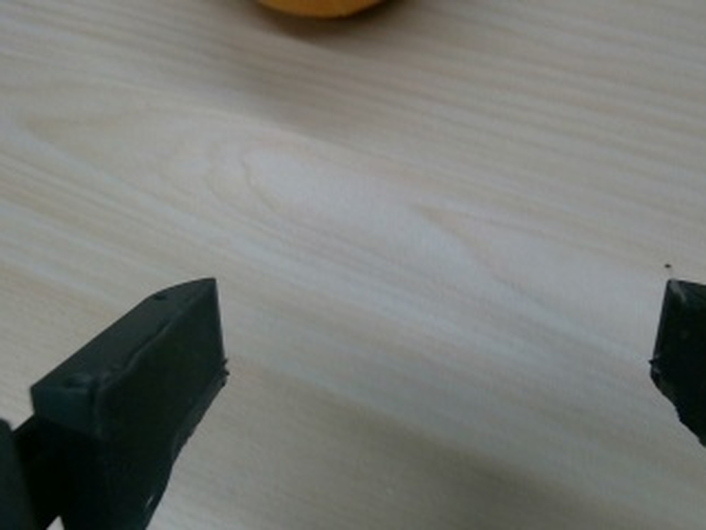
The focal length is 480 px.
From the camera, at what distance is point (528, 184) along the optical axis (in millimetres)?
169

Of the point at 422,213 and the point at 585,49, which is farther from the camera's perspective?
the point at 585,49

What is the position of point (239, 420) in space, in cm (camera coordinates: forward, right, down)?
(14.1, -3.2, 4.5)

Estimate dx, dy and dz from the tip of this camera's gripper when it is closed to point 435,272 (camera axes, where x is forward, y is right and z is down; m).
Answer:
(0.046, 0.009, -0.004)

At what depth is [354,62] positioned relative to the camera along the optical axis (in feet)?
0.662

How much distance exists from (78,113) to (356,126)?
11.1cm

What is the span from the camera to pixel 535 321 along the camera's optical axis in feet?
0.482

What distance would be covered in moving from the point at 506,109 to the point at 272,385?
13.5 centimetres

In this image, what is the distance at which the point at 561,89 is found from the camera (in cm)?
18.8

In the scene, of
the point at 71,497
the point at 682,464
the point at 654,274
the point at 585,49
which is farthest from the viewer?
the point at 585,49

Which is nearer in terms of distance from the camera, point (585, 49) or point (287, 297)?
point (287, 297)

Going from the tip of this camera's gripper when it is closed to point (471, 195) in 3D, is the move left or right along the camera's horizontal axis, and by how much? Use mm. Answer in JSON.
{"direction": "right", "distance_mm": 24}

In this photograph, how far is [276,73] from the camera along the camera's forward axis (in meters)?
0.202

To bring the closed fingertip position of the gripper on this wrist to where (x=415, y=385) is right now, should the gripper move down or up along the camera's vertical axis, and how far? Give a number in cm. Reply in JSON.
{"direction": "down", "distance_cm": 2.9}

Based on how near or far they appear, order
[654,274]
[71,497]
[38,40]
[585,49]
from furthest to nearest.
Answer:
1. [38,40]
2. [585,49]
3. [654,274]
4. [71,497]

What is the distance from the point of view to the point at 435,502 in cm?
12.7

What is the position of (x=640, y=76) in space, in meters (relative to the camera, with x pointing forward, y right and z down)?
(0.188, 0.119, -0.078)

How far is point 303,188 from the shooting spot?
17.6 cm

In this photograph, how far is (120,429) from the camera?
64mm

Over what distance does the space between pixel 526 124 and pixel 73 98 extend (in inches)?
7.15

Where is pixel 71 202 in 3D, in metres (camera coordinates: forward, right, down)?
(0.181, -0.100, -0.023)

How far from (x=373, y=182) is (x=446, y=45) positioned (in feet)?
0.255

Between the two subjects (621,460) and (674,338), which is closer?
(674,338)

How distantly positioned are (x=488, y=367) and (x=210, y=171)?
12.1cm

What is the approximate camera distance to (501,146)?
0.177m

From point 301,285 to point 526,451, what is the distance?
84 mm

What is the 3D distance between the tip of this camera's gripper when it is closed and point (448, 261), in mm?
50
